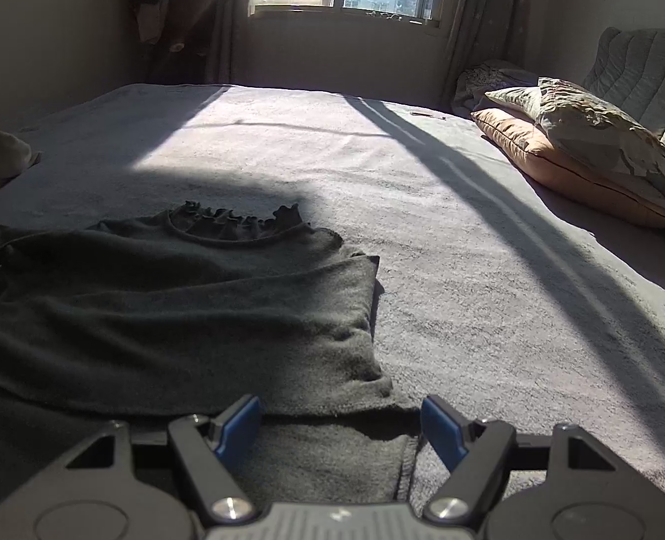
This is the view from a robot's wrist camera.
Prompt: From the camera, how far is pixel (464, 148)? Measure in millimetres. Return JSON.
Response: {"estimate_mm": 847}

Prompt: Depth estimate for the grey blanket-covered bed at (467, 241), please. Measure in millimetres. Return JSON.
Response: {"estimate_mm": 398}

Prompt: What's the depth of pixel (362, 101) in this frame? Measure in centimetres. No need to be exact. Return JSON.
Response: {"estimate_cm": 131}

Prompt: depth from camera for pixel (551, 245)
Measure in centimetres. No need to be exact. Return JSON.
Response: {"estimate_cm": 43}

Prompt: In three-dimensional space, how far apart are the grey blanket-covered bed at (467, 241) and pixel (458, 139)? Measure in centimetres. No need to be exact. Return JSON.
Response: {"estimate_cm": 67}

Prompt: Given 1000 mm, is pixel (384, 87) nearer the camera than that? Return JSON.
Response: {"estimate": false}

